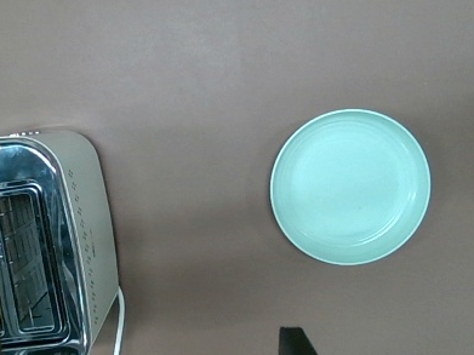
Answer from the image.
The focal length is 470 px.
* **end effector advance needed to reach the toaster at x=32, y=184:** 28.5 centimetres
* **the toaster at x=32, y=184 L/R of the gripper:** Left
